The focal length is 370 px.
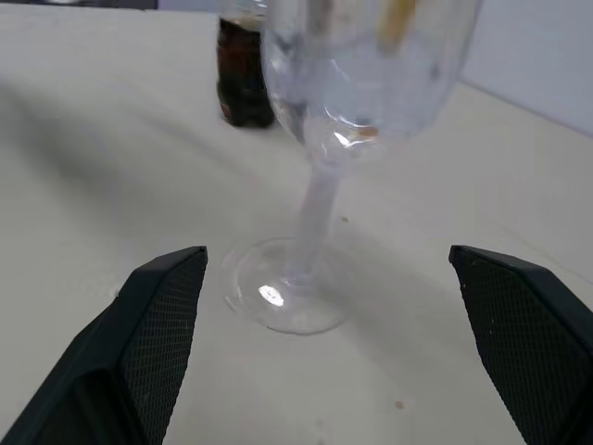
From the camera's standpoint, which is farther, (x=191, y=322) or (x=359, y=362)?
(x=359, y=362)

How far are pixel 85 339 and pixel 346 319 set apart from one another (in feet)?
0.518

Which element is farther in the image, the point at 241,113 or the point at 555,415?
the point at 241,113

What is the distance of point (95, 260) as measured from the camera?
0.199m

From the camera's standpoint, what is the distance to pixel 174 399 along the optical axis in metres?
0.077

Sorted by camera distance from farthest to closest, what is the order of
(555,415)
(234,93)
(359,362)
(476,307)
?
(234,93) → (359,362) → (476,307) → (555,415)

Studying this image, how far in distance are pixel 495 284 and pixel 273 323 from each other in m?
0.127

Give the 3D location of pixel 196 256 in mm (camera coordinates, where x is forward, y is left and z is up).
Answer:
(94, 24, -9)

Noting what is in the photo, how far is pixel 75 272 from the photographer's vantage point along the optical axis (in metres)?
0.192

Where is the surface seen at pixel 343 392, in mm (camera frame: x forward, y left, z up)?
(169, -24, -79)

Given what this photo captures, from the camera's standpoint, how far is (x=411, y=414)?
162mm

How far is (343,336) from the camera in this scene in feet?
0.630

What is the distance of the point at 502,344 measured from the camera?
7.8 cm

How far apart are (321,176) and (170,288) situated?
3.87 inches

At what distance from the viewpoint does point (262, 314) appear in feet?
0.633

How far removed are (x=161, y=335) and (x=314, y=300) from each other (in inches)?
5.67

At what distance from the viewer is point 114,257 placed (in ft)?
0.667
